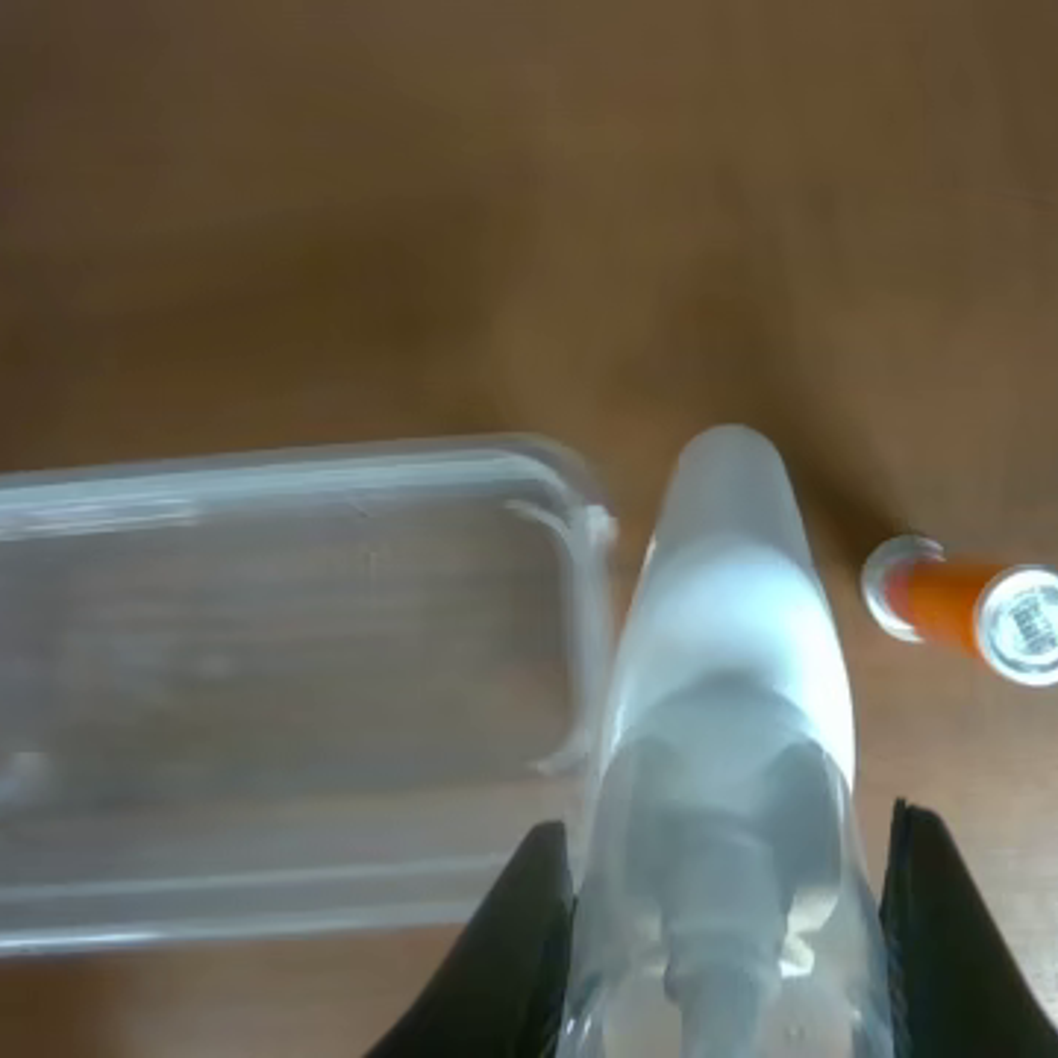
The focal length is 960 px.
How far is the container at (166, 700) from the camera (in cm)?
37.8
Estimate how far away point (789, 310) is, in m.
0.36
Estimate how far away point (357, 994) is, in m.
0.37
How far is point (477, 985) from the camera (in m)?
0.06
